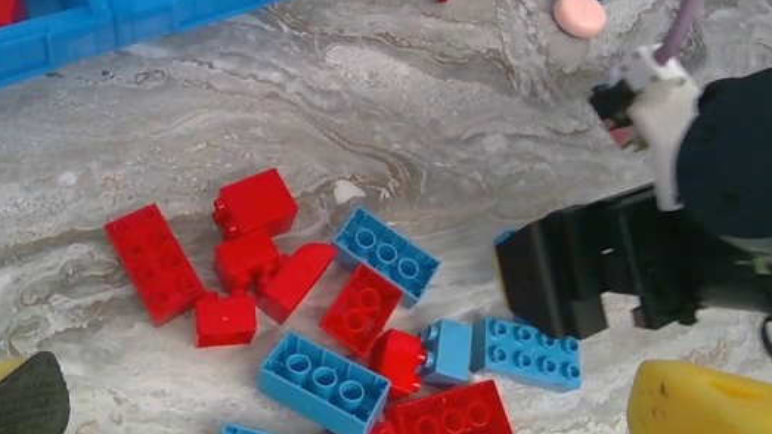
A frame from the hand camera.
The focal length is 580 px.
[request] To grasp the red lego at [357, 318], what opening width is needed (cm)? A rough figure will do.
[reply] 3 cm
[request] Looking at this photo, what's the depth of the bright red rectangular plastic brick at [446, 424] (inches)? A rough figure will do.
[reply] 13 in
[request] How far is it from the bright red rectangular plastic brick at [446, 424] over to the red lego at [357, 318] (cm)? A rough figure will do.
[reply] 8 cm
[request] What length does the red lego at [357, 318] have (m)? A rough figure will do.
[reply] 0.05 m
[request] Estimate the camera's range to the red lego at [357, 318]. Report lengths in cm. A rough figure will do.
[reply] 34 cm
